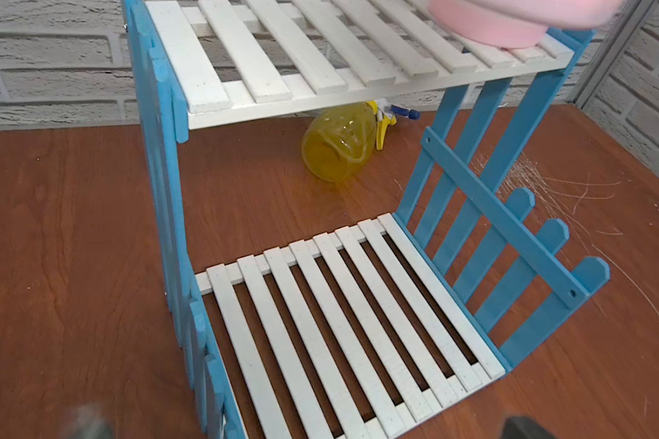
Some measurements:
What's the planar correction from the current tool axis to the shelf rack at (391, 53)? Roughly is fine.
Right: 48 mm / up: 51 mm.

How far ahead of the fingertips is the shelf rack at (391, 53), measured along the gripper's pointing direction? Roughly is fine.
Around 194 mm.

